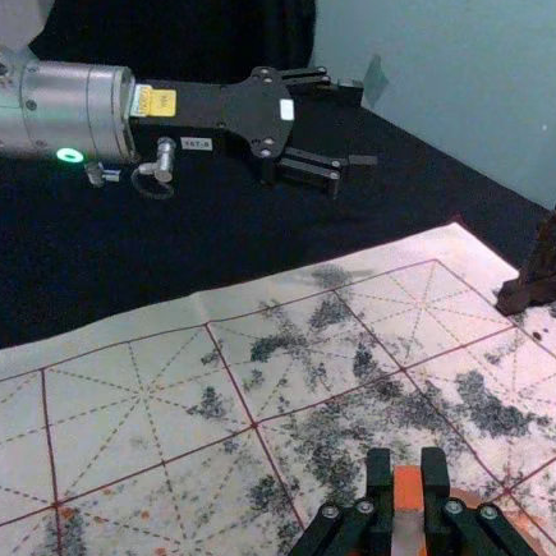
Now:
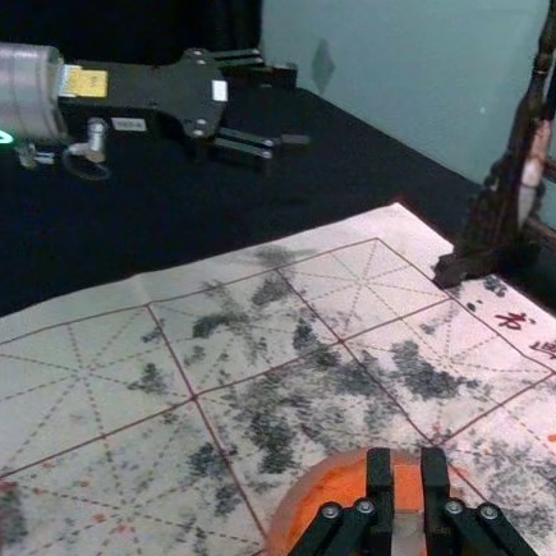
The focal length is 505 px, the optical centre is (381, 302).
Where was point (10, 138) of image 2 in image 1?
[81, 157]
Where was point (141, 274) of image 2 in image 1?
[199, 292]
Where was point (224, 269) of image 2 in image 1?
[281, 288]
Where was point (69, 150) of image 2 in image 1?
[138, 169]
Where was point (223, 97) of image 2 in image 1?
[290, 117]
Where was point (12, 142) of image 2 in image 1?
[82, 161]
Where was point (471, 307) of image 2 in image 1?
[537, 336]
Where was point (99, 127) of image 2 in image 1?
[167, 146]
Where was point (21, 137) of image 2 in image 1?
[90, 156]
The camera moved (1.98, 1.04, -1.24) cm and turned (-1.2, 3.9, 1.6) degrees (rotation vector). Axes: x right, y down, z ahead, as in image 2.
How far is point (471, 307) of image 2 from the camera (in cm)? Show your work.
In image 1: (537, 336)
Lens distortion: small
With the camera's turn undone = (537, 336) rotated by (1.2, -3.9, -1.6) degrees = (501, 321)
Disparity in x = 501 - 471 = 30 px
Pixels from centre = 501 - 381 = 120 px
Depth = (focal length * move right - pixels from centre * move ahead) / disparity = (505 * 1.98 - 120 * (-1.24)) / 30 = (999.9 - (-148.8)) / 30 = 1148.7 / 30 = 38.3 cm
